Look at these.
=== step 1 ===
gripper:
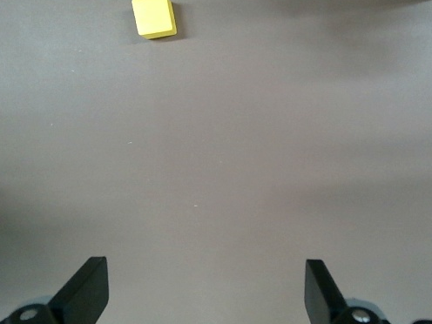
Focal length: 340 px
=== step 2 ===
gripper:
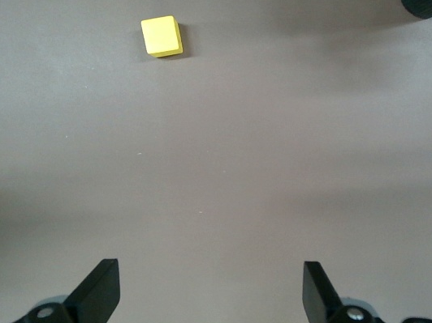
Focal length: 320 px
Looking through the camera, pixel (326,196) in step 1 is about 22.2 in away.
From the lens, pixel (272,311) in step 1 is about 24.7 in away.
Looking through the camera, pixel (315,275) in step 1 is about 5.2 in away.
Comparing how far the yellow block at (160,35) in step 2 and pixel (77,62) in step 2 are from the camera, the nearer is the yellow block at (160,35) in step 2.
